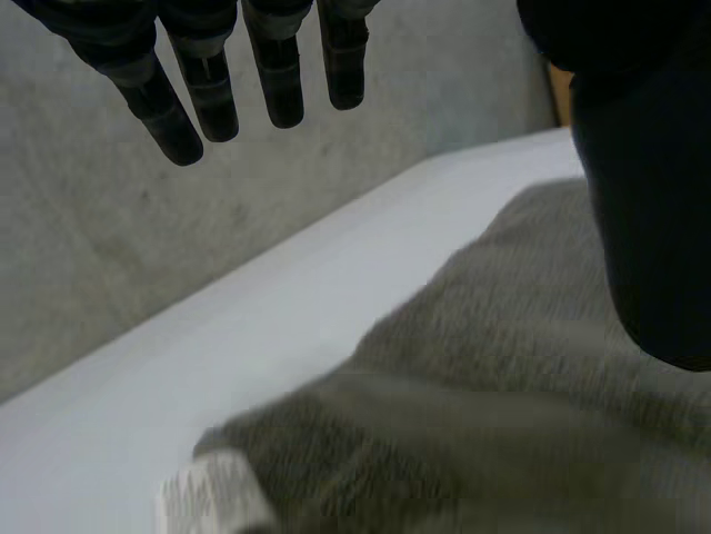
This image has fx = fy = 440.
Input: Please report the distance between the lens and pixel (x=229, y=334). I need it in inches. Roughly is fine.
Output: 16 inches
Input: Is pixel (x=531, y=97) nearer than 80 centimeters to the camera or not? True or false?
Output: false
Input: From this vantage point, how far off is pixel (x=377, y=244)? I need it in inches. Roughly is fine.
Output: 19 inches
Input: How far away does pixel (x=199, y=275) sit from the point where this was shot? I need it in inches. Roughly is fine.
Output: 26 inches
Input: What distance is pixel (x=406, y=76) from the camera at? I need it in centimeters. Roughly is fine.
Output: 89 centimeters
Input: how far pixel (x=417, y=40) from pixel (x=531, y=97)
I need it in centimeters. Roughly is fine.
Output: 44 centimeters
